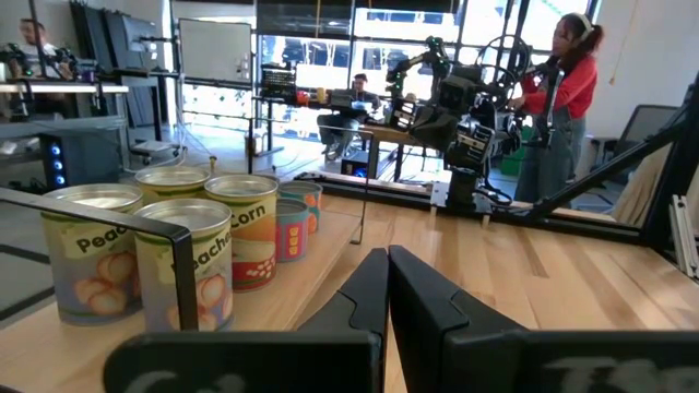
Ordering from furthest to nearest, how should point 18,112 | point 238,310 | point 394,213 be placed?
point 18,112, point 394,213, point 238,310

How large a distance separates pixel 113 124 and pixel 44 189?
71.8 centimetres

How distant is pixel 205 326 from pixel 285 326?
0.220 feet

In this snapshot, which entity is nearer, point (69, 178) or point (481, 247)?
point (481, 247)

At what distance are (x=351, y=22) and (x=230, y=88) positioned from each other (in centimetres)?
152.8

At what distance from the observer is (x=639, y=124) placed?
10.443ft

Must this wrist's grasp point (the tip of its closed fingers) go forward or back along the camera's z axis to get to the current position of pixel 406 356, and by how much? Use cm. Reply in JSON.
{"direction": "back", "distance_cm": 2.6}

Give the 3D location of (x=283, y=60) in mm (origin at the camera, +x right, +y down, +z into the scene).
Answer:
(-780, -1561, 3949)

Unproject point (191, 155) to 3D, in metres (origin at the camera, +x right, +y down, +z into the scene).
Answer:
(-1.703, -0.468, 3.718)

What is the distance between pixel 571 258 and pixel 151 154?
3.84 meters

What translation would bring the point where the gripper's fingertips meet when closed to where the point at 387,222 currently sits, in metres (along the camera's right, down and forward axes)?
(0.054, 0.023, 0.560)

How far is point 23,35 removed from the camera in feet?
9.61

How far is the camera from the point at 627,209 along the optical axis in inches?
82.71

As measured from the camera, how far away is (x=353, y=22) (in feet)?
12.95

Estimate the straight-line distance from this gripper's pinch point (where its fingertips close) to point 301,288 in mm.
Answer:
269

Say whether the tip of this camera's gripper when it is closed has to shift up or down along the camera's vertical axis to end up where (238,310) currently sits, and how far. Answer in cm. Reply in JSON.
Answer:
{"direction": "down", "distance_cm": 8.1}

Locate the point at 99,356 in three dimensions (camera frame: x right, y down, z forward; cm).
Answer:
(-18.3, 11.3, 25.3)

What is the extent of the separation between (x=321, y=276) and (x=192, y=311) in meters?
0.23

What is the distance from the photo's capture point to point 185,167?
1.241ft

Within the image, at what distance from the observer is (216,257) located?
260mm

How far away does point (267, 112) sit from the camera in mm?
3821

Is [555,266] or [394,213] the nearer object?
[555,266]

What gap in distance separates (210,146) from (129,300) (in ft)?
12.67

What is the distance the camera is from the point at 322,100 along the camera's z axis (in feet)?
11.77

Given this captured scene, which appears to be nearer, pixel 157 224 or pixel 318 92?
pixel 157 224

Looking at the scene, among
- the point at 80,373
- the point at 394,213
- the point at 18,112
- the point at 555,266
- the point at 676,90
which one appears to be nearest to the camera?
the point at 80,373

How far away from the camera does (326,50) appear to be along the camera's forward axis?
3.86 meters
